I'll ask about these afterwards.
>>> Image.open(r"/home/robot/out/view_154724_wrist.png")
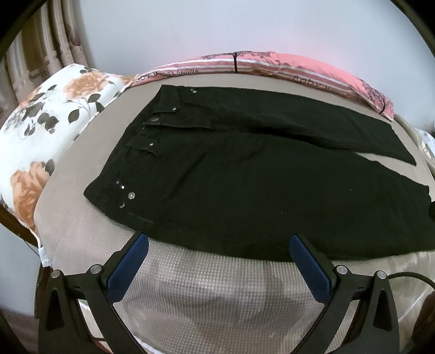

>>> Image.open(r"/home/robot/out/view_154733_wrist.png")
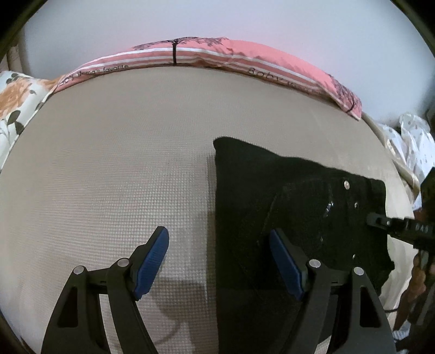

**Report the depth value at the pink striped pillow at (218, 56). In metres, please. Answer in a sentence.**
It's 0.308 metres away.

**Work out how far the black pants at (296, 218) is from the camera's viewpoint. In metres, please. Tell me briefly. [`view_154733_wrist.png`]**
Roughly 0.131 metres.

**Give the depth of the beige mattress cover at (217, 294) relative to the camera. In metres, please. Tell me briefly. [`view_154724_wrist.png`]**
Looks like 0.137 metres.

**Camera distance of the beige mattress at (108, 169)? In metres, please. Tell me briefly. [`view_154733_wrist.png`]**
Close to 0.174 metres.

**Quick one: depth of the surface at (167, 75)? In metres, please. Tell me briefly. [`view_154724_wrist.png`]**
Close to 0.473 metres.

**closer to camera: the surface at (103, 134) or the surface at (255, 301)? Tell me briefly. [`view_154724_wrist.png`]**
Looks like the surface at (255, 301).

